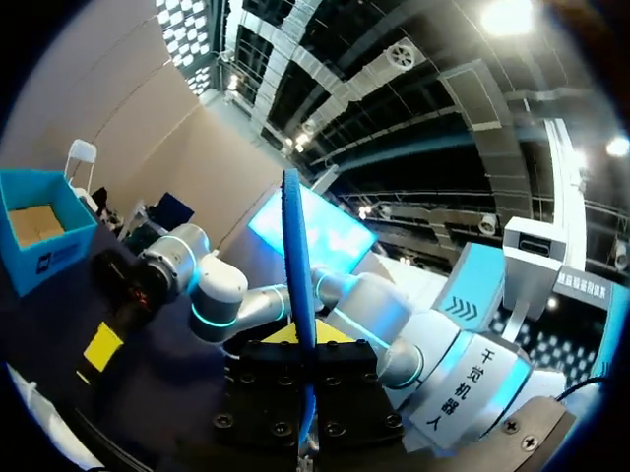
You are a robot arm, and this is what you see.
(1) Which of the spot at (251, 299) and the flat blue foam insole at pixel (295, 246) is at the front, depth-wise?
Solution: the flat blue foam insole at pixel (295, 246)
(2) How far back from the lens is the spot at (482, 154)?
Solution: 3.22 m
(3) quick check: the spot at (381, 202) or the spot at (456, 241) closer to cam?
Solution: the spot at (456, 241)
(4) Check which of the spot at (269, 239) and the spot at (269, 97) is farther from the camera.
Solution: the spot at (269, 97)
